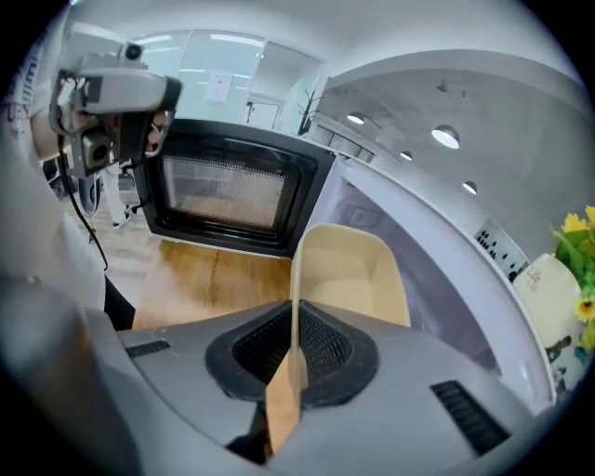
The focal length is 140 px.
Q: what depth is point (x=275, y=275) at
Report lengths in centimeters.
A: That's 27.1 cm.
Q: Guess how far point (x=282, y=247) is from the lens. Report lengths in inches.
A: Looks like 10.9 in.
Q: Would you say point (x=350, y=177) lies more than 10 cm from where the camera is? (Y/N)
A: Y
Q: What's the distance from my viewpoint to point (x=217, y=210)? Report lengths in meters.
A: It's roughly 0.227 m from the lens.
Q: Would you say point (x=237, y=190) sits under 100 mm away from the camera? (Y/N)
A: N
